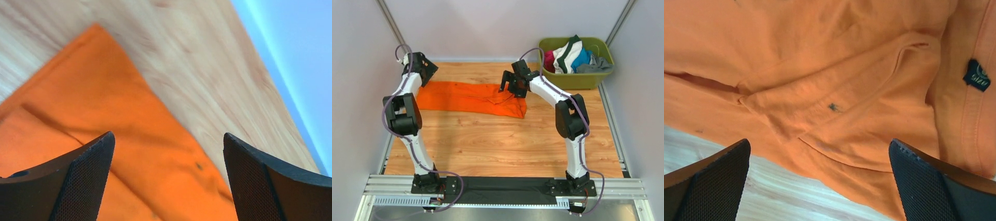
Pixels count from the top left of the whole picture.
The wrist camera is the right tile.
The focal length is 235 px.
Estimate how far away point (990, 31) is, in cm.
14.9
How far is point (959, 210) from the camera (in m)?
0.074
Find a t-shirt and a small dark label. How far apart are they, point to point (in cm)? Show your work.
T-shirt: at (830, 78), depth ≈ 19.6 cm
Small dark label: at (977, 75), depth ≈ 15.4 cm
Gap in the image plane ≈ 9.6 cm
Depth gap = 19.6 - 15.4 = 4.2 cm
Distance = sqrt(gap in the image plane^2 + depth gap^2) = sqrt(9.6^2 + 4.2^2) = 10.5 cm
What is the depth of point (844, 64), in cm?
18.7
